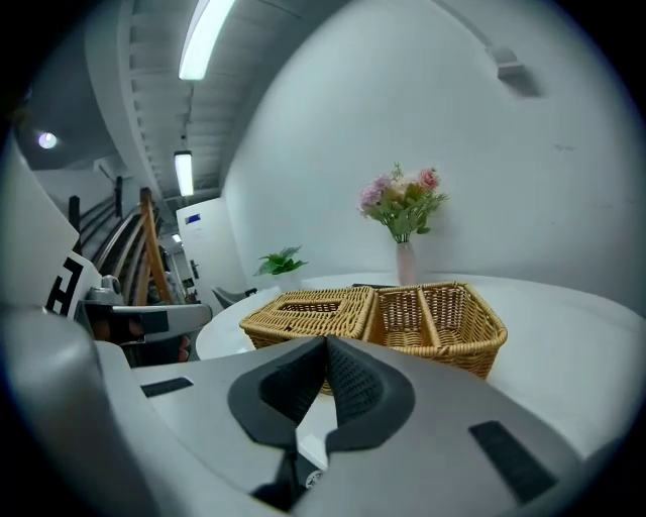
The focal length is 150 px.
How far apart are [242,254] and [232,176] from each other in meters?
1.120

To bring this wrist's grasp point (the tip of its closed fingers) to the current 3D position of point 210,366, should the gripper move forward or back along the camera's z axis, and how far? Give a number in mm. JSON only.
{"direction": "back", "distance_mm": 55}

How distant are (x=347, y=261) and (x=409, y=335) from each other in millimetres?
500

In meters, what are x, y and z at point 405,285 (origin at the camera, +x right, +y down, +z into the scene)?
(0.223, 0.071, 0.399)

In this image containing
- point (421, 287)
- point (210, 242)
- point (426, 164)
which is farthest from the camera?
point (210, 242)

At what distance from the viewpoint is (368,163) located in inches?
19.62

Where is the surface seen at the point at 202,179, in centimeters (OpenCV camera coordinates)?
(-228.8, -149.9, 218.1)

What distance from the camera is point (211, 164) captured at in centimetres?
193.7

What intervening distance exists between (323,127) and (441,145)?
515 mm

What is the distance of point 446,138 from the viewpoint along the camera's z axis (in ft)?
0.984

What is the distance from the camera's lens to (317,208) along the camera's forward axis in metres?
0.753

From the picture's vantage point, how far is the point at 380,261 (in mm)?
584

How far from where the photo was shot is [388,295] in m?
0.230

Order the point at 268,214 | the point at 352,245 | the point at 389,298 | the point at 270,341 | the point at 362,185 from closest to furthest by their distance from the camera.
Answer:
the point at 270,341
the point at 389,298
the point at 362,185
the point at 352,245
the point at 268,214

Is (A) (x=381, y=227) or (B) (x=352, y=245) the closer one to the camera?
(A) (x=381, y=227)

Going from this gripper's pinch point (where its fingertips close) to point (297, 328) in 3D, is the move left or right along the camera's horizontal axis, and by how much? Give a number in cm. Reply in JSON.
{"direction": "left", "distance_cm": 2.6}

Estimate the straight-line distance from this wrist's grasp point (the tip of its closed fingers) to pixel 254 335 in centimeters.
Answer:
13.5

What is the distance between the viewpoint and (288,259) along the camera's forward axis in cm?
50.7

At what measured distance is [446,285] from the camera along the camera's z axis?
189 mm

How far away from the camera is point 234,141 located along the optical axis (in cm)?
141.4

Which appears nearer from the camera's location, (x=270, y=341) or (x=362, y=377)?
(x=362, y=377)

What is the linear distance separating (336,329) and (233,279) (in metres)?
2.787

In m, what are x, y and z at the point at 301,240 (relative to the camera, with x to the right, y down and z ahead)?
(-0.151, -0.118, 0.927)

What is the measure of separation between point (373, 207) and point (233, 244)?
261.1 cm

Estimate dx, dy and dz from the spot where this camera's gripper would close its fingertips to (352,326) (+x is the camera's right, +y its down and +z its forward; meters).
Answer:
(0.034, 0.015, 0.040)

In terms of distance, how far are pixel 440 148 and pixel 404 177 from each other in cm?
17.8
